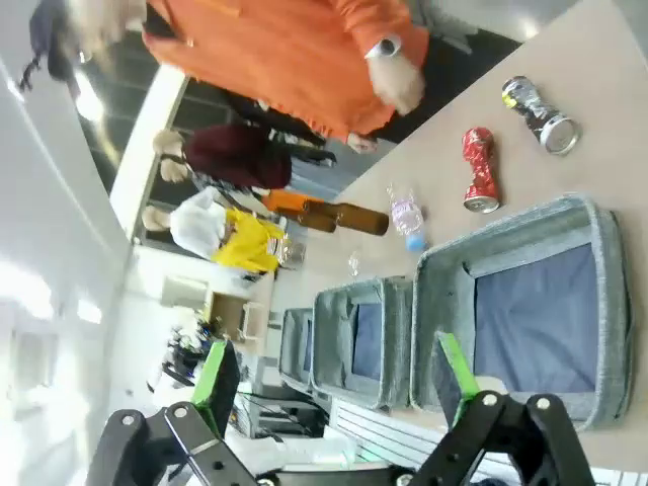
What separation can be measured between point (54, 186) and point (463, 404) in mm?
3103

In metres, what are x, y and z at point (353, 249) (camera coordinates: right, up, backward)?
(0.076, 0.002, -0.952)

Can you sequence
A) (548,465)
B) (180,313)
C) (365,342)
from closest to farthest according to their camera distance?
(548,465) → (365,342) → (180,313)

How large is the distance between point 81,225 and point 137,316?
2115 millimetres

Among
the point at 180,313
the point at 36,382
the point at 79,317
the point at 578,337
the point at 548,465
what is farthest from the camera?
the point at 180,313

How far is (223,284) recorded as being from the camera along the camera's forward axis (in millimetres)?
5443

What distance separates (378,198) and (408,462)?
2.100 ft

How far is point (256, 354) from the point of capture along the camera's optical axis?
2426mm

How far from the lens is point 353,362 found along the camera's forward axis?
80.0 centimetres

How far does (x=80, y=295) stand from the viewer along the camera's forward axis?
313.1 cm

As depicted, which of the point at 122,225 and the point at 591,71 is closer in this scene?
the point at 591,71

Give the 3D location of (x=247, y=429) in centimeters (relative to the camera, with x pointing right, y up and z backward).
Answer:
(-53.7, -125.0, -231.2)

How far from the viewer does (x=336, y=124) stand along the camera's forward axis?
0.822 metres

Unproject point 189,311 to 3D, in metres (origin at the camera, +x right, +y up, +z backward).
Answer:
(-1.980, -0.896, -5.100)

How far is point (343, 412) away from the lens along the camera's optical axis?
1.112 meters

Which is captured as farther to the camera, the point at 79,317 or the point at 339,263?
the point at 79,317

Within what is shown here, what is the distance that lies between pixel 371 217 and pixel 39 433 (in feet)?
10.338

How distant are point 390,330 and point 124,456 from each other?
522 mm

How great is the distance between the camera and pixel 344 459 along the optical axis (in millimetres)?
997

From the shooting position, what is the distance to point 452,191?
1.995ft

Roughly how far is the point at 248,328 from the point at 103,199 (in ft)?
7.842

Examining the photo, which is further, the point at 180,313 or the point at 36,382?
the point at 180,313

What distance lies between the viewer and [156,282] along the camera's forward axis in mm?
5014
